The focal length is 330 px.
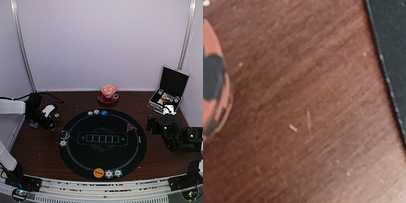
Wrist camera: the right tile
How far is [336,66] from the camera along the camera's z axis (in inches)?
4.64

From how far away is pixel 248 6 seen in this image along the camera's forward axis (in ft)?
0.38

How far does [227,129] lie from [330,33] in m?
0.05

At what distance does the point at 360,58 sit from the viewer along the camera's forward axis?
0.390ft

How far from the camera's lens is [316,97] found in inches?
4.57

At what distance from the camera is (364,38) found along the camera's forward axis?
120mm

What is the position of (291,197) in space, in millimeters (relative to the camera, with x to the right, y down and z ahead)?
(-4, 33, 112)

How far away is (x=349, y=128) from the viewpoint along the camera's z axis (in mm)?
116

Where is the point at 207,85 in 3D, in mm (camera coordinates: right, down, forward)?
(-22, -4, 73)

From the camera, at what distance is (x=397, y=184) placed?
0.12 metres

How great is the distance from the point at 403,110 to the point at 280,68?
0.152 feet

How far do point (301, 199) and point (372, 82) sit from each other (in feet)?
0.16

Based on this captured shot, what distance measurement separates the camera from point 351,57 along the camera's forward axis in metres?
0.12

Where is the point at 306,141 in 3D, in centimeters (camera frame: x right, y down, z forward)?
(0.1, 1.4, 11.4)

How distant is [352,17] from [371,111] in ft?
0.12

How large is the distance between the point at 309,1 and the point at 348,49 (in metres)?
0.02

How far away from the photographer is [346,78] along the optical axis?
118 millimetres

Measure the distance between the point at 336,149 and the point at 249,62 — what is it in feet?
0.14
